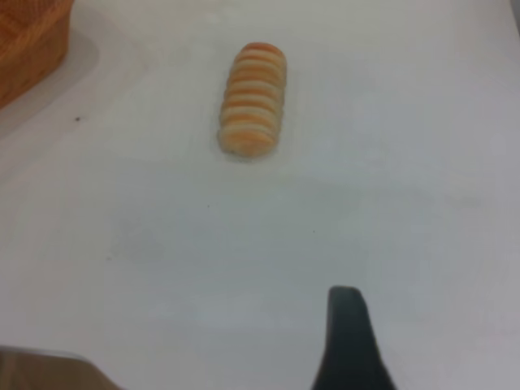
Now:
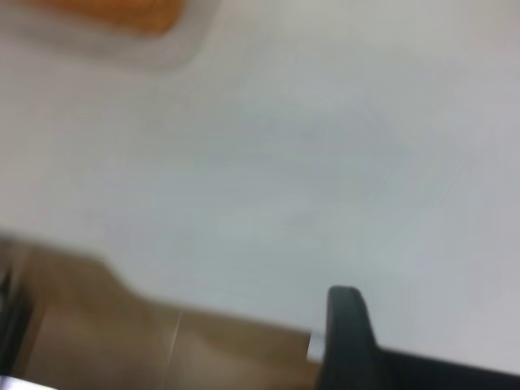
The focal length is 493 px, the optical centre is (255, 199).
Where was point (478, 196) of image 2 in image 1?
[428, 266]
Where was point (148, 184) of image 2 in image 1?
[122, 288]
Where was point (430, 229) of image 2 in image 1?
[390, 301]
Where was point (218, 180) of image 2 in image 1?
[189, 277]
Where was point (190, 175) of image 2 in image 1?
[162, 275]
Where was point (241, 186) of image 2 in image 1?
[211, 280]
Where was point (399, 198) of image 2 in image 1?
[357, 276]
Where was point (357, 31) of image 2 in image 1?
[299, 137]
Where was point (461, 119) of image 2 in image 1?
[400, 201]
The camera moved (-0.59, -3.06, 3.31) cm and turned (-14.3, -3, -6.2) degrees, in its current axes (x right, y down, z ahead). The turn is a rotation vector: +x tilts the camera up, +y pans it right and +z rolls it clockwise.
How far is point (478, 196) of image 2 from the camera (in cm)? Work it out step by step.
Same point in image 1: (428, 266)
Lens distortion: small
Without the rotation = (428, 266) rotated by (14.3, 3, 6.2) degrees = (455, 163)
Disparity in y = 163 − 196 = -33 px
Pixels from centre = 163 − 199 = -36 px
Depth = (focal length × move down − pixels from centre × move ahead) / disparity = (493 × (-3.06) − (-36) × 3.31) / (-33) = (-1508.58 − (-119.16)) / (-33) = -1389.42 / (-33) = 42.1 cm
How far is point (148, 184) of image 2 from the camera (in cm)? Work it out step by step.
Same point in image 1: (122, 288)
Lens distortion: small
Without the rotation = (122, 288) rotated by (14.3, 3, 6.2) degrees = (149, 151)
Disparity in y = 151 − 184 = -33 px
Pixels from centre = 151 − 199 = -48 px
Depth = (focal length × move down − pixels from centre × move ahead) / disparity = (493 × (-3.06) − (-48) × 3.31) / (-33) = (-1508.58 − (-158.88)) / (-33) = -1349.7 / (-33) = 40.9 cm
